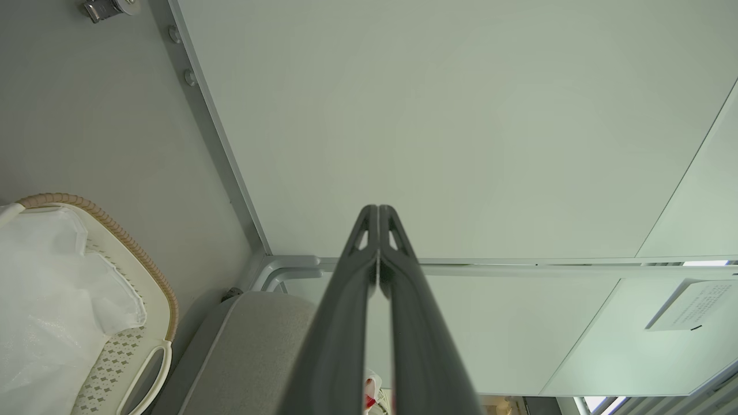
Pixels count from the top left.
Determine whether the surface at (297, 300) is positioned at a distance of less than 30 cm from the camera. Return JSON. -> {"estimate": false}
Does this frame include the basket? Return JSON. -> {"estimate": true}
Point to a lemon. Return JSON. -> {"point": null}
